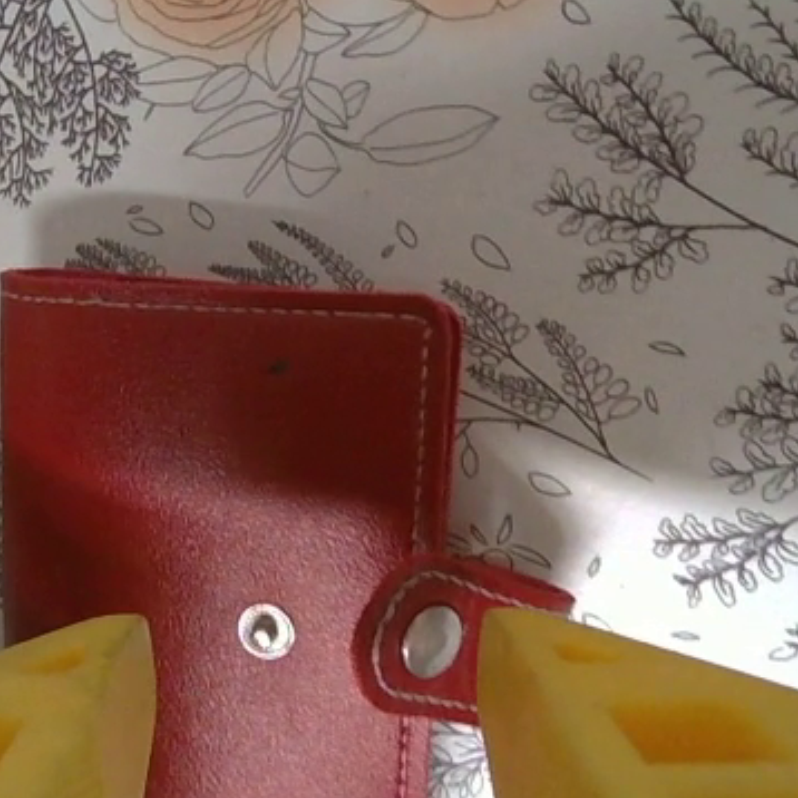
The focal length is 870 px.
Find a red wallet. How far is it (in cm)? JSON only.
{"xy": [226, 453], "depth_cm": 12.9}
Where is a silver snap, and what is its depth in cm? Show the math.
Location: (435, 634)
Endpoints: (432, 607), (432, 676)
Size in pixels = 676 - 607 = 69 px
Real size: about 1.0 cm
Distance from the camera = focal length * real size / size in pixels = 870 * 1.0 / 69 = 12.6 cm
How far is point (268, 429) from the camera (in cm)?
12.7
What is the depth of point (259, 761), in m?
0.135
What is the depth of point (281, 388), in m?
0.125
